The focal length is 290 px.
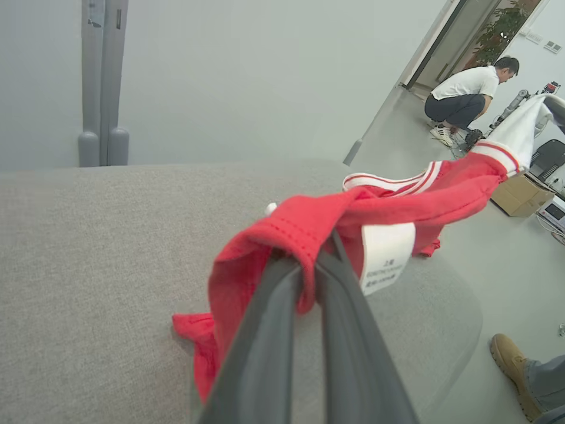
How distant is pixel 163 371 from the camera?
0.259 meters

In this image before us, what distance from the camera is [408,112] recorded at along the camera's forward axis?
3.641m

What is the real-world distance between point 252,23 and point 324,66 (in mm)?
287

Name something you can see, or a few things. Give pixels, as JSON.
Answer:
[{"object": "red cloth", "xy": [394, 206]}]

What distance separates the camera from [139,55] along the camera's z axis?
1.952ft

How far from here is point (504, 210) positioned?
2.168m

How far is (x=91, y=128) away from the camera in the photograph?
642 mm

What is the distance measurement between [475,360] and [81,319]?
1.070 metres

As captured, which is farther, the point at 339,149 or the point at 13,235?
the point at 339,149

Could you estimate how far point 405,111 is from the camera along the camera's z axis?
3.620 meters

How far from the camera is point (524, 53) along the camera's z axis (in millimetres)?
2988

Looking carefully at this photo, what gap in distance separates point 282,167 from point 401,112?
3.427 m

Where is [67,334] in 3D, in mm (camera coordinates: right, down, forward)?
(-184, 105, 251)

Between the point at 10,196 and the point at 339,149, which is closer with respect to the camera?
the point at 10,196

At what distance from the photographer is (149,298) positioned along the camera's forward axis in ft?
0.978

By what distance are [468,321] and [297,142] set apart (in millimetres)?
781

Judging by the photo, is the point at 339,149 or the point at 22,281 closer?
the point at 22,281

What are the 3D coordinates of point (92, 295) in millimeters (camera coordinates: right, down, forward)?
(-182, 80, 280)
